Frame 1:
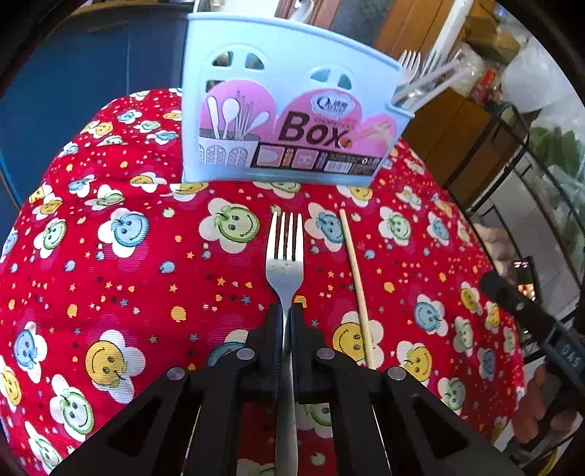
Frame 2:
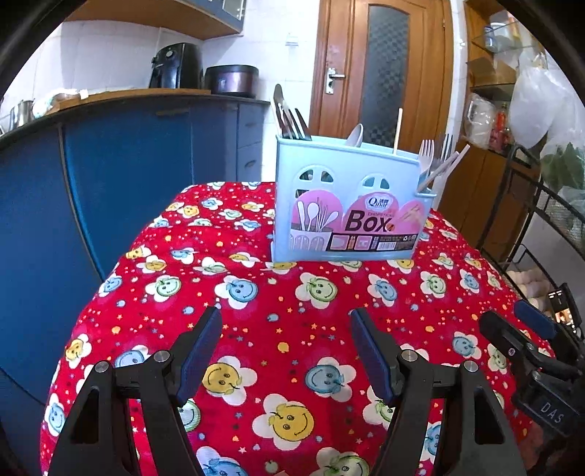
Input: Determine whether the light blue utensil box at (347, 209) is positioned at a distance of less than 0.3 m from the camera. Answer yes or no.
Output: yes
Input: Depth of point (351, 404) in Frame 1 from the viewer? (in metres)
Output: approx. 0.054 m
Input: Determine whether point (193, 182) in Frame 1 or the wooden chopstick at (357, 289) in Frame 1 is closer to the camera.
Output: the wooden chopstick at (357, 289) in Frame 1
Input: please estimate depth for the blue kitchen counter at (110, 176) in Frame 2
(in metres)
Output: approx. 0.389 m
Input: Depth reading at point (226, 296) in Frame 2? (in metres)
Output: approx. 0.197 m
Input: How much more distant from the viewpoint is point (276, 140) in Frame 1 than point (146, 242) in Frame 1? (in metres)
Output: approx. 0.026 m
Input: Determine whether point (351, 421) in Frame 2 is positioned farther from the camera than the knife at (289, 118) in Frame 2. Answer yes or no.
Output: no
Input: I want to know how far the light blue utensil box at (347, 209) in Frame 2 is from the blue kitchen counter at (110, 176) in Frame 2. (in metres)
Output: approx. 0.526 m
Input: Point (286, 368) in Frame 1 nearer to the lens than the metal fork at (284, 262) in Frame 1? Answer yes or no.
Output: yes
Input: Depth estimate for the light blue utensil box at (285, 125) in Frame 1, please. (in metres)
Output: approx. 0.139 m
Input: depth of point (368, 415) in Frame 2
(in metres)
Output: approx. 0.118 m
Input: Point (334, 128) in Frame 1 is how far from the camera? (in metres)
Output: approx. 0.147 m
